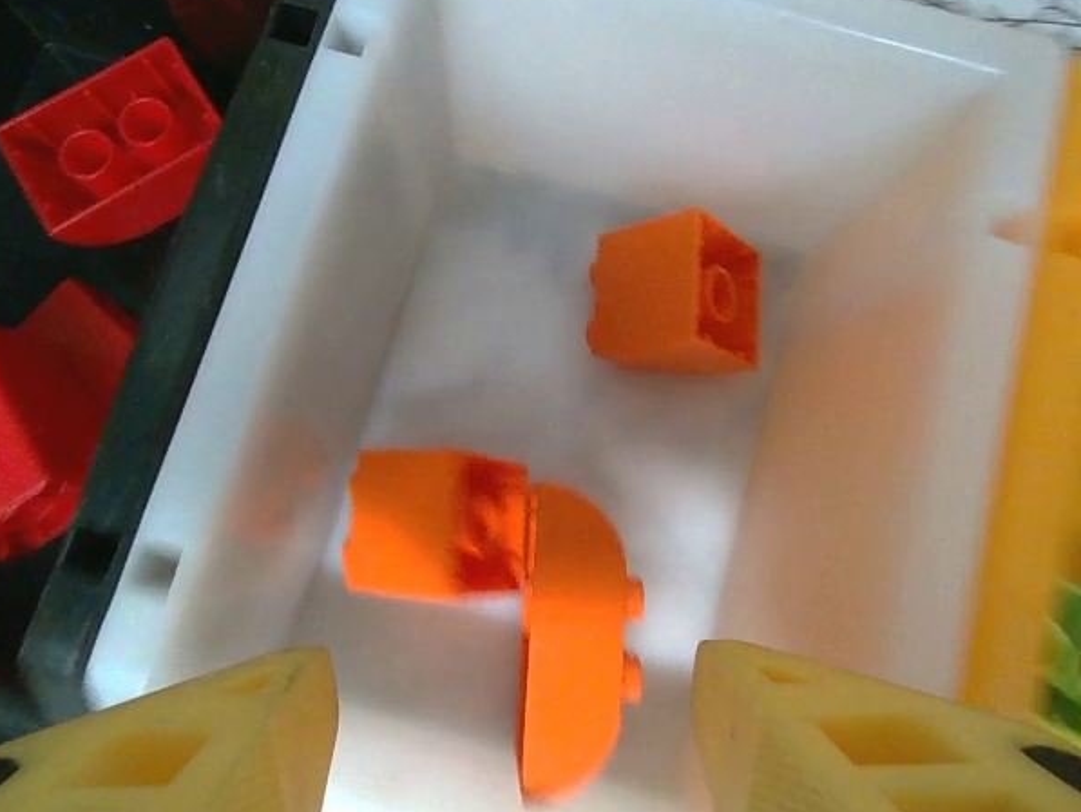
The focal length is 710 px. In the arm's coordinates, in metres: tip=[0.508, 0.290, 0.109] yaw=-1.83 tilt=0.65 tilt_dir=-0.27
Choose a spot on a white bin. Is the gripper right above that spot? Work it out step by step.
White bin: at (491, 118)
Spot straight below the gripper: (509, 623)
Offset right in the picture ~ -0.002 m
Offset up in the picture ~ 0.118 m
Picture right, in the arm's axes = (cos(yaw), sin(yaw)) = (cos(-1.83), sin(-1.83)) = (-0.256, -0.967)
Picture up, in the arm's axes = (-sin(yaw), cos(yaw)) = (0.967, -0.256)
Move = offset right * picture right + offset up * picture up = -0.002 * (-0.256, -0.967) + 0.118 * (0.967, -0.256) = (0.115, -0.028) m
New position = tip + move = (0.508, 0.290) + (0.115, -0.028) = (0.623, 0.262) m
Length of the move = sqrt(0.115**2 + (-0.028)**2) = 0.118 m
Lined up (within 0.02 m)? 0.118 >= 0.02, so no
